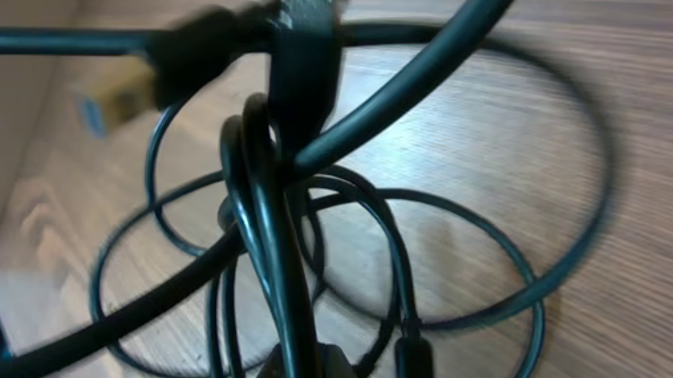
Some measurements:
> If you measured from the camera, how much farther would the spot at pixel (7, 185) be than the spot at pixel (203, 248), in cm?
35.0
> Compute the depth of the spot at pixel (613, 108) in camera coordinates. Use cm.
22.5
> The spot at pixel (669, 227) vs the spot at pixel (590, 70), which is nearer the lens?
spot at pixel (669, 227)
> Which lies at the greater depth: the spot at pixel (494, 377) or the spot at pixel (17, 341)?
spot at pixel (17, 341)
